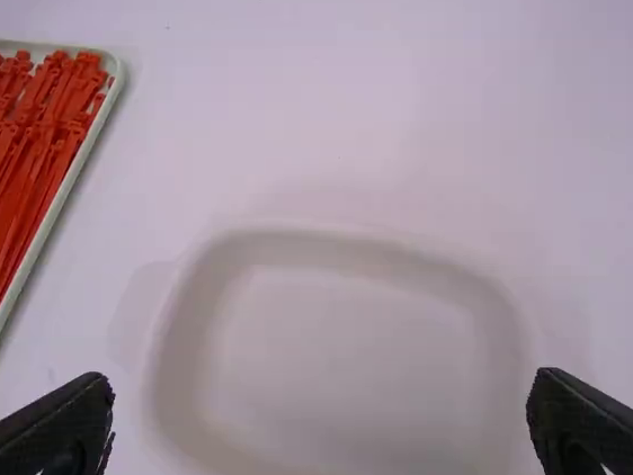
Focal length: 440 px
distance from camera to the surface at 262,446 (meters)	0.24
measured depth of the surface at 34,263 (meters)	0.30
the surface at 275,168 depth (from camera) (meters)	0.31
